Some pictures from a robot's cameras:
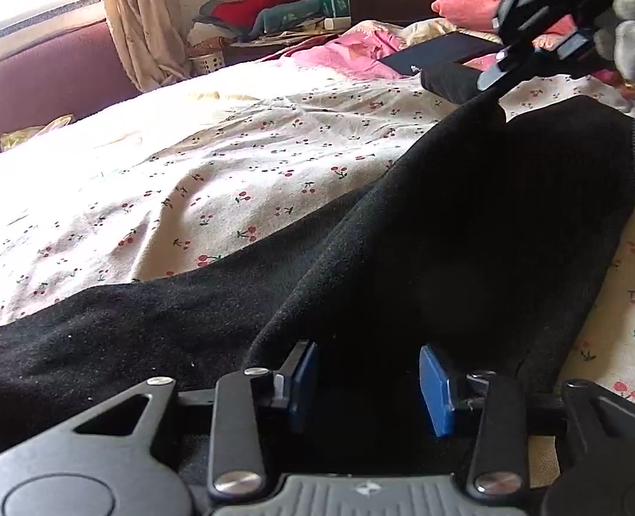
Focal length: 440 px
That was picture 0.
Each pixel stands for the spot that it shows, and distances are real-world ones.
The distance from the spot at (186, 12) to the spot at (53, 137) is 4.8 feet.
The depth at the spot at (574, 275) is 0.7 feet.
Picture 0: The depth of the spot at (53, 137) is 2.6 feet.
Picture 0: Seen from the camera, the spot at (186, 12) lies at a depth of 6.2 feet.
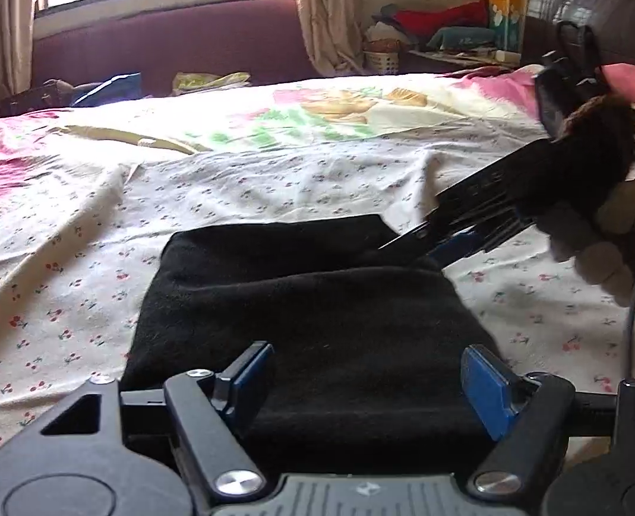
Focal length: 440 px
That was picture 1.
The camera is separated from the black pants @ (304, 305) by 0.8 feet.
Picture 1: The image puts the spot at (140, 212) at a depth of 1.6 feet.
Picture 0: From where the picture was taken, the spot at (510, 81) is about 0.9 feet away.
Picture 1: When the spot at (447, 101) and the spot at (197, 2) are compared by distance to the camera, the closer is the spot at (447, 101).
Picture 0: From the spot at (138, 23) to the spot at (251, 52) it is 2.1 feet.
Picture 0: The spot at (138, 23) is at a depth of 5.5 feet.
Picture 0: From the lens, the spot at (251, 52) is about 5.0 feet away.
